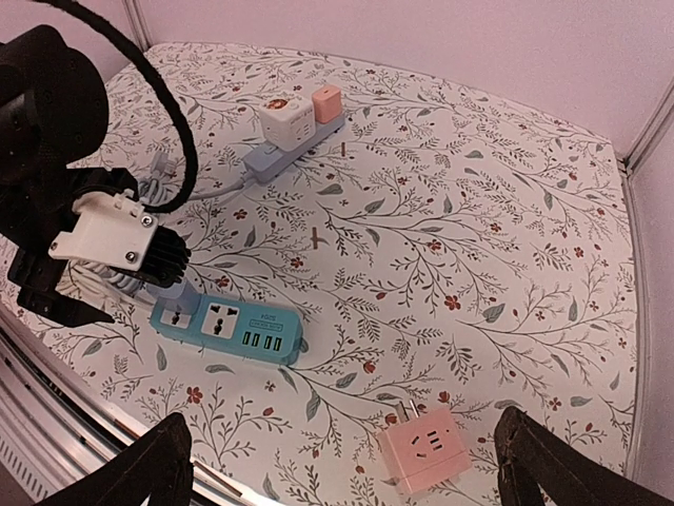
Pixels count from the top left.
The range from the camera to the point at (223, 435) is 12.0 inches.
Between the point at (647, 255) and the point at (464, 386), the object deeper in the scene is the point at (647, 255).
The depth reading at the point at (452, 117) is 21.6 inches.
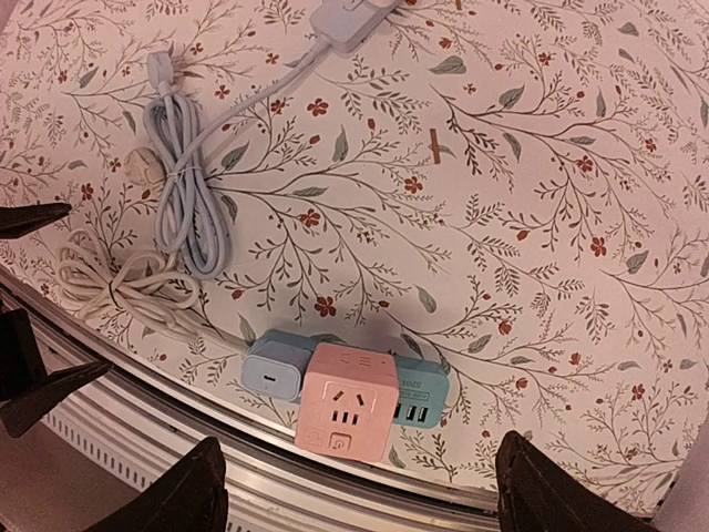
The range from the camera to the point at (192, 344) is 12.7 inches.
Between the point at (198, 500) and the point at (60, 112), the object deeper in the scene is the point at (60, 112).
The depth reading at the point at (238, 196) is 12.3 inches.
